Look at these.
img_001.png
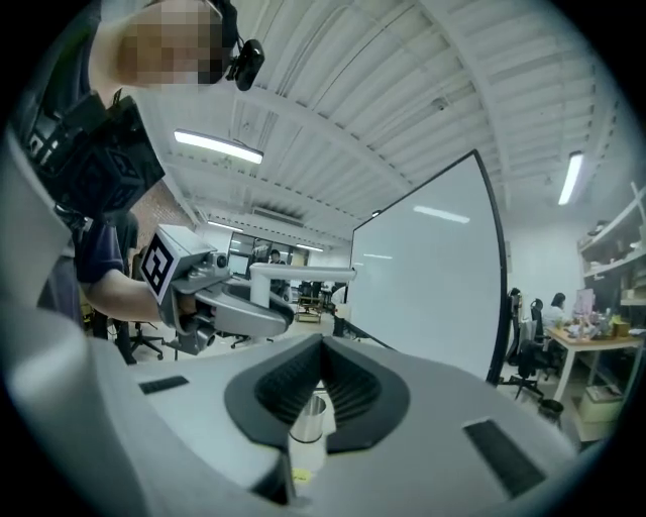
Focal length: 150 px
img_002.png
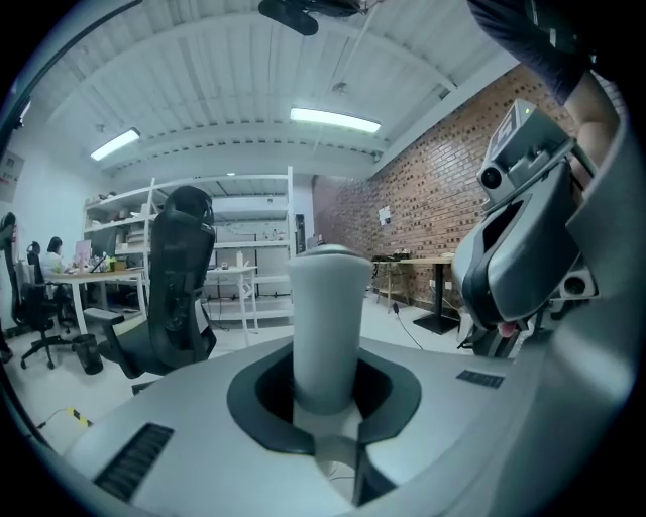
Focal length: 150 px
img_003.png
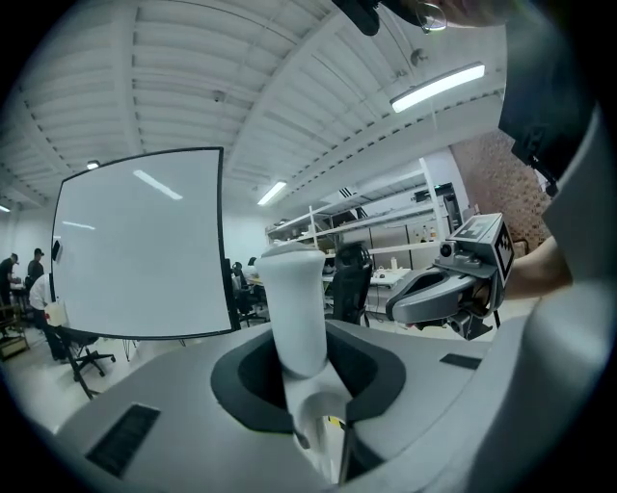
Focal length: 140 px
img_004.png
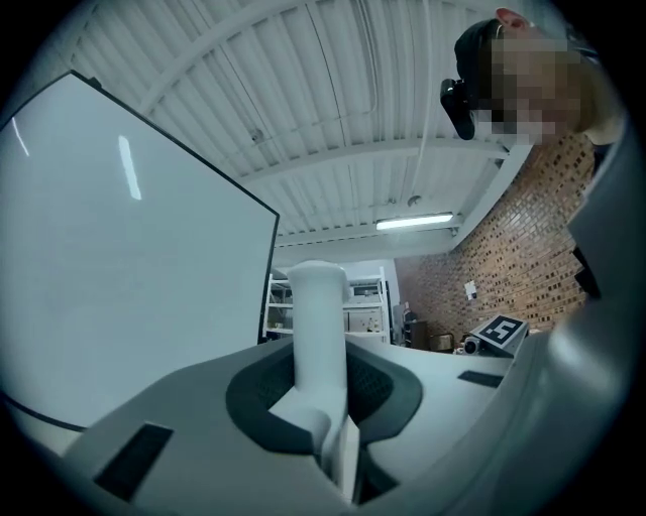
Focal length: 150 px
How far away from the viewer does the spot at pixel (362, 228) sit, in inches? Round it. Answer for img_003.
102 inches

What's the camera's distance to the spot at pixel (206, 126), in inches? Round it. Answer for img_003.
56 inches

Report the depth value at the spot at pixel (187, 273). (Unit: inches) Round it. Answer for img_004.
14 inches

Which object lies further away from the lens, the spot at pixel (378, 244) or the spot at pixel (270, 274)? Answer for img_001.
the spot at pixel (378, 244)

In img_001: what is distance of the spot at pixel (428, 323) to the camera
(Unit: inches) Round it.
21 inches

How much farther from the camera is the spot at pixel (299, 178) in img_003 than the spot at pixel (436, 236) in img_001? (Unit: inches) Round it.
102 inches

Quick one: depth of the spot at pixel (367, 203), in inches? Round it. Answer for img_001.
123 inches

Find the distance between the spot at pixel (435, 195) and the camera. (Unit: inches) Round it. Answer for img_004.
78 inches

